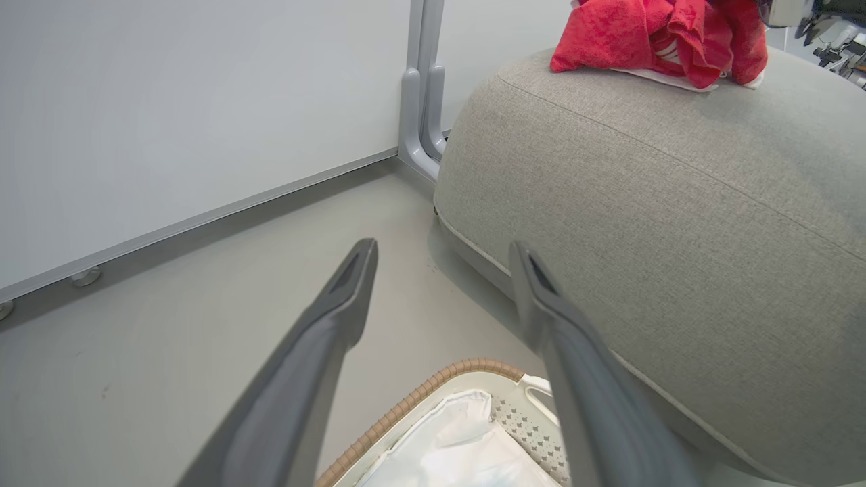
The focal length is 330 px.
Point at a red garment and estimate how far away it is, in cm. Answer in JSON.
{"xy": [693, 39], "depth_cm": 29.6}
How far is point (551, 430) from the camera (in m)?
0.311
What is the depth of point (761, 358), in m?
0.270
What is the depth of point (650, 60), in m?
0.341
